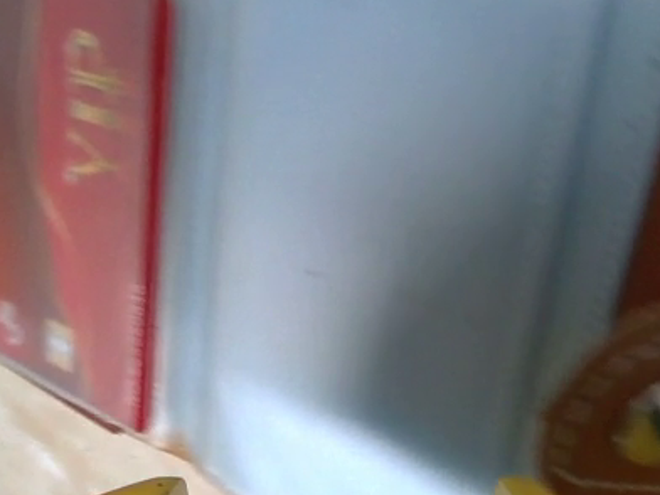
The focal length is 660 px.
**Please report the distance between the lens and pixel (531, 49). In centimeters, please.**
8.1 centimeters

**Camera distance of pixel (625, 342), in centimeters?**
7.6 centimeters

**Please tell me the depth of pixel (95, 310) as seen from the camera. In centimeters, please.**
13.4 centimeters

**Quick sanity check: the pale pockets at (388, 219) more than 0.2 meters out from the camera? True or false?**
false

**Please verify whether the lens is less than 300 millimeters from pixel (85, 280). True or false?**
true

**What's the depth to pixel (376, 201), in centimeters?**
9.6 centimeters

